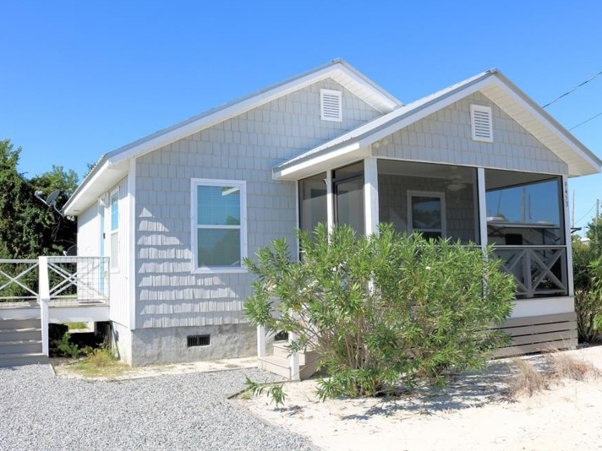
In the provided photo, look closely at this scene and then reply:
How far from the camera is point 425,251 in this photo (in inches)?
241

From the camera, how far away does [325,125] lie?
34.7ft

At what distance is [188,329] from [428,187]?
5.60m

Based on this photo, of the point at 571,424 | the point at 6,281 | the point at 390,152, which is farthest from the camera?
the point at 6,281

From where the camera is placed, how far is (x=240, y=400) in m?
6.37

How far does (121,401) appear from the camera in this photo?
6325 millimetres

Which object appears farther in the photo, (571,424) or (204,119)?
(204,119)

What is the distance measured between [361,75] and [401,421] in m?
7.16

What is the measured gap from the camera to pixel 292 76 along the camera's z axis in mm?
10120

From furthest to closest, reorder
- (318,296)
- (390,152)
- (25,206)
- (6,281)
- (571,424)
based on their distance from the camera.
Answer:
(25,206)
(6,281)
(390,152)
(318,296)
(571,424)

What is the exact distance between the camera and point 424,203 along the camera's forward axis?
11.6 meters

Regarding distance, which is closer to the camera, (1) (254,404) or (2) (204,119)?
(1) (254,404)

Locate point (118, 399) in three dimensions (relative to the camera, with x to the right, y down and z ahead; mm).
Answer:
(-2105, 2017, 6411)

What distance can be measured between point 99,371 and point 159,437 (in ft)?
12.8

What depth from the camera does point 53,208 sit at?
17848mm

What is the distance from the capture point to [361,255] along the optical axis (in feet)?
19.2

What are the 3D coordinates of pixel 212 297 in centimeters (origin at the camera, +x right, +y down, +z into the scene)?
(-145, 119, 914)

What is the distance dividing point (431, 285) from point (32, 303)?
843cm

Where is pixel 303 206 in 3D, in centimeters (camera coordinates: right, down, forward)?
(5, -34, 985)

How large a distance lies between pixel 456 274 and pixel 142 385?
13.8 ft

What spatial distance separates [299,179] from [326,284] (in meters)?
4.33

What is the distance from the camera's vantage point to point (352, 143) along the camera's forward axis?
7773 mm

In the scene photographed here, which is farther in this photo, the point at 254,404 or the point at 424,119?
the point at 424,119
